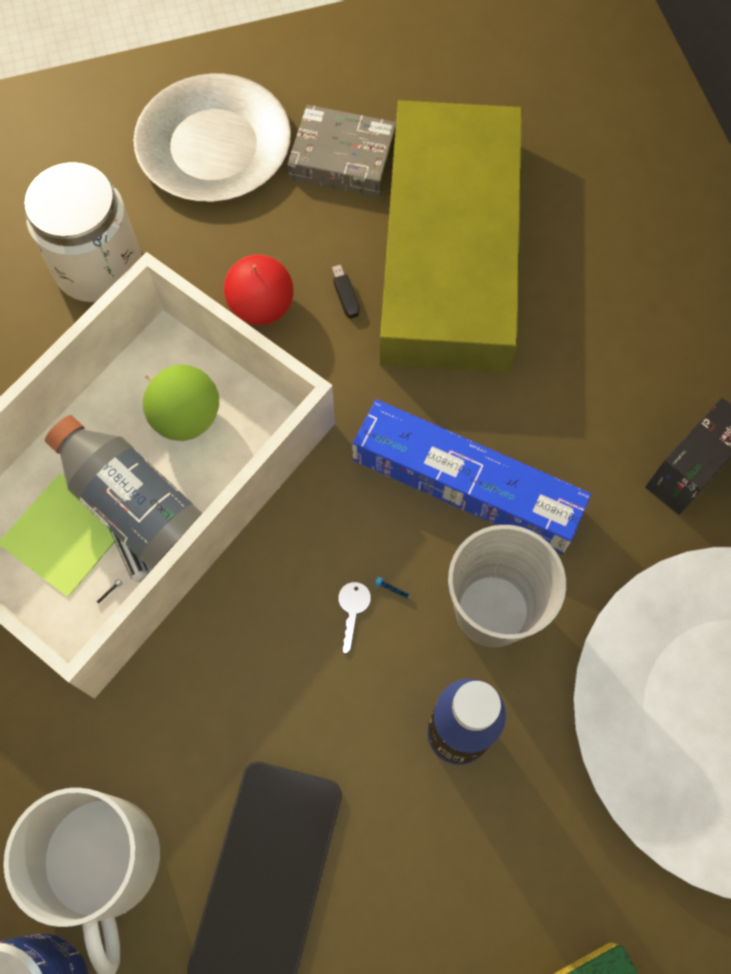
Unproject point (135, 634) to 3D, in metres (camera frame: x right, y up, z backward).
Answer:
(-0.177, -0.114, -0.791)

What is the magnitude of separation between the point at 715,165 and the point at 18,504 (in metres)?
0.714

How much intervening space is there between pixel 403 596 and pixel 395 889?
220 mm

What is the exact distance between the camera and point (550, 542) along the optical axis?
83.1cm

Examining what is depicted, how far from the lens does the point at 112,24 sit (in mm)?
2132

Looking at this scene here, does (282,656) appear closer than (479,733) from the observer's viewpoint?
No

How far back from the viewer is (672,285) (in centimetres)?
93.3

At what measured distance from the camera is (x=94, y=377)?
0.894 meters

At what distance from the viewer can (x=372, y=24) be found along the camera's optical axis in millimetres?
1041

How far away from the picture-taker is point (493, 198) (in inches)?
35.69

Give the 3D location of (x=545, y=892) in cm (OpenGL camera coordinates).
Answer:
(13.3, -29.8, -75.3)

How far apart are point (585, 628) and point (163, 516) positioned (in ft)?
1.136

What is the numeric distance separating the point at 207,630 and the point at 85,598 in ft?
0.339

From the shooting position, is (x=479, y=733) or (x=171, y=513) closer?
(x=479, y=733)

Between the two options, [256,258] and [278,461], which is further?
[256,258]

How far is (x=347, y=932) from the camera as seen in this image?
0.744 m

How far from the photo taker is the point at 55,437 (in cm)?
80.4

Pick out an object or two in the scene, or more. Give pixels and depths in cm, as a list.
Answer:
- bolt [391, 588]: 82.8 cm
- mug [82, 865]: 75.6 cm
